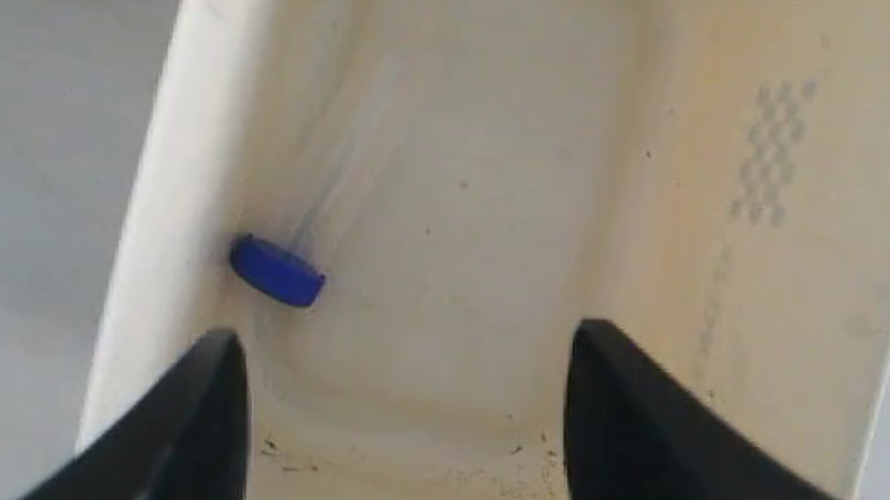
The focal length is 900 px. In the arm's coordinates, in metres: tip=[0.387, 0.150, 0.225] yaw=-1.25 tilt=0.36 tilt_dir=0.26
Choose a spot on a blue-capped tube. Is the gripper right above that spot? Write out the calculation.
Blue-capped tube: pixel (307, 216)
Where the gripper would land: (382, 234)
Offset right in the picture ≈ -0.028 m
Offset up in the picture ≈ 0.006 m
Picture right, in the arm's axes = (cos(yaw), sin(yaw)) = (cos(-1.25), sin(-1.25)) = (0.315, -0.949)
Picture up, in the arm's axes = (-sin(yaw), cos(yaw)) = (0.949, 0.315)
Move = offset right × picture right + offset up × picture up = -0.028 × (0.315, -0.949) + 0.006 × (0.949, 0.315) = (-0.003, 0.028) m
Target = tip + move = (0.387, 0.150) + (-0.003, 0.028) = (0.384, 0.178) m
Distance to move = √((-0.003)² + 0.028²) = 0.028 m
Lined up (within 0.02 m)? 0.028 ≥ 0.02, so no
